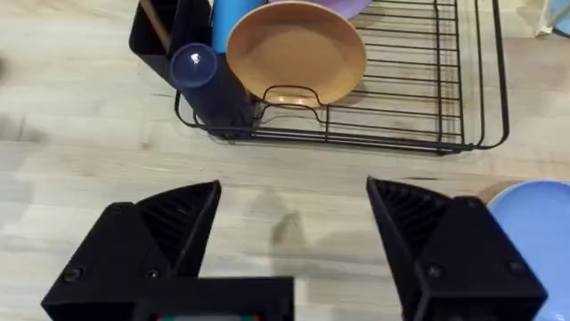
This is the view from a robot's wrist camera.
> Distance of the point at 260,92 from the lens? (Unit: centimeters)
46.3 cm
> What's the range from the camera to the point at 293,42? (Unit: centimeters)
40.4 cm
> Measure the point at 263,24 to the point at 293,42, straight line. (Unit: centimeters)
4.3 cm
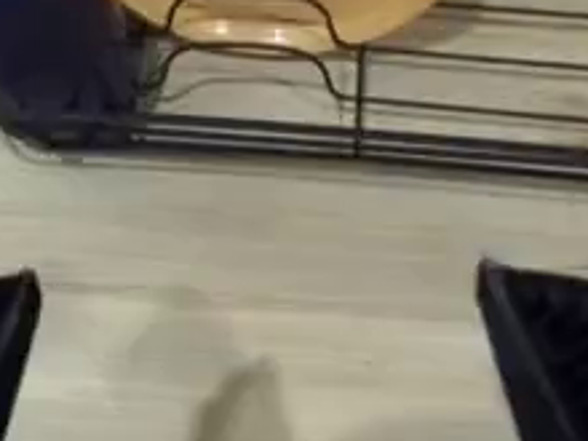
> Distance of the point at 193,9 from the lens? (Unit: centimeters)
46.4 cm
> What's the range from the camera to the point at 273,394? (Unit: centimeters)
45.1 cm
> Measure the point at 322,28 to the point at 410,436, straight line. (Unit: centimeters)
19.6 cm
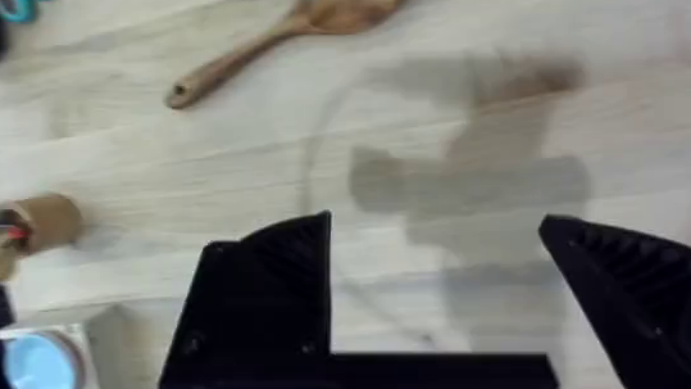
> Distance of the point at 198,194 from the lens? (Unit: centimeters)
46.7 cm
> What's the range from the camera to the point at 589,98? (Unit: centimeters)
38.0 cm
> Measure the point at 80,98 to the point at 198,194, straight line. (Unit: centimeters)
16.3 cm
